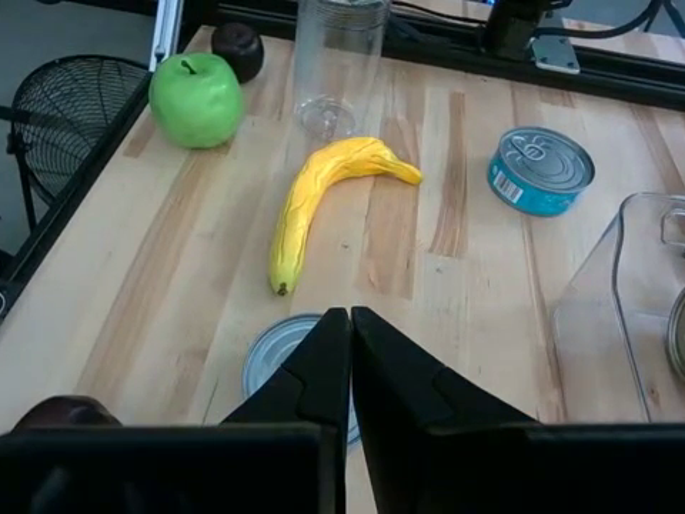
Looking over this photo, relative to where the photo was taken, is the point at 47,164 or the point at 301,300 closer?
the point at 301,300

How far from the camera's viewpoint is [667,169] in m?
0.488

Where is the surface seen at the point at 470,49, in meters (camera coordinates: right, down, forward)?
(0.149, -0.243, 0.549)

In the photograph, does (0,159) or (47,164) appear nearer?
(47,164)

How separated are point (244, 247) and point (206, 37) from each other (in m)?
0.311

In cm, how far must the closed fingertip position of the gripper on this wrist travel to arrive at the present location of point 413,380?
4.0

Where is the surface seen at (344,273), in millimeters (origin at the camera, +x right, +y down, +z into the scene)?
(1, 13, 358)

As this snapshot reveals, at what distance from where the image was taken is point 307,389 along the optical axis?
0.067 metres

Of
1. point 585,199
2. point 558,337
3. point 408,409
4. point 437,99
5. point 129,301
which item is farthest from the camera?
point 437,99

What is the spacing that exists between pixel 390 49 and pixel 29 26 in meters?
2.158

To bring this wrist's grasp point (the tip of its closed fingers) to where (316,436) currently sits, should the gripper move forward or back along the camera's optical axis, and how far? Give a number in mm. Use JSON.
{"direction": "back", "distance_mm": 75}

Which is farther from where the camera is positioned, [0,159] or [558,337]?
[0,159]

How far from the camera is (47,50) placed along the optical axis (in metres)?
1.854

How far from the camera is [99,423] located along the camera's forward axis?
0.758 ft

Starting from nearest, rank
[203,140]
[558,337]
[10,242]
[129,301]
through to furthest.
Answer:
[129,301] → [558,337] → [203,140] → [10,242]

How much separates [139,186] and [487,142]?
33.6cm

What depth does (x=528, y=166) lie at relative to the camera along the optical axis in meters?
0.414

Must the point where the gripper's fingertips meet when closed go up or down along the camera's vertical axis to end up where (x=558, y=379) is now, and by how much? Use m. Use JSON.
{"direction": "down", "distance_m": 0.067}

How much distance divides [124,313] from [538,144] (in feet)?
1.239

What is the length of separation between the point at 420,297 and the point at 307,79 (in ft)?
0.710

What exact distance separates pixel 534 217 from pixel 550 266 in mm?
52

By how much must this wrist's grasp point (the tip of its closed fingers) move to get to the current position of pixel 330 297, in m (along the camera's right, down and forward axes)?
(-0.013, 0.012, 0.233)

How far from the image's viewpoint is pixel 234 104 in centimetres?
38.9

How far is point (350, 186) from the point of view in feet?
1.356

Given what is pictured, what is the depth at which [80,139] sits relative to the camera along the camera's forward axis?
3.415ft

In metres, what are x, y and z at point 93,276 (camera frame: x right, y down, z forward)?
(-0.180, 0.014, 0.325)

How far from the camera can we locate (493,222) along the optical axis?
0.412m
